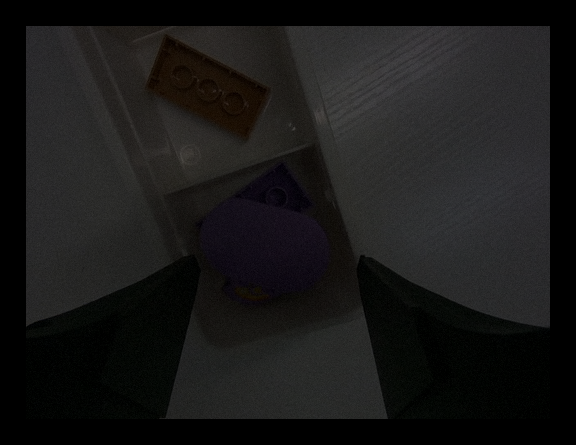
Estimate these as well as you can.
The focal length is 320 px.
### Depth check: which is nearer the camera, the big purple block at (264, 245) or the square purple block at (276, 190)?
the big purple block

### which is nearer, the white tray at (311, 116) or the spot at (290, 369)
the white tray at (311, 116)

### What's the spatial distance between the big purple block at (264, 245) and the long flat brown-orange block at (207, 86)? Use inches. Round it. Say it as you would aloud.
four inches

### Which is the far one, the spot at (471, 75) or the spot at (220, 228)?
the spot at (471, 75)

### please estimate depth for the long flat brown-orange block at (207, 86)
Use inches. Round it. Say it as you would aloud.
seven inches

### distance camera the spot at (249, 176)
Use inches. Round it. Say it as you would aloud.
eight inches

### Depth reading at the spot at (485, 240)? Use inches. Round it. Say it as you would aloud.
nine inches

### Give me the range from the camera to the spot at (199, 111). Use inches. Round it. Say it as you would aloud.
seven inches

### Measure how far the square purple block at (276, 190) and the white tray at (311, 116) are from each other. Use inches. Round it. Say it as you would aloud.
two inches

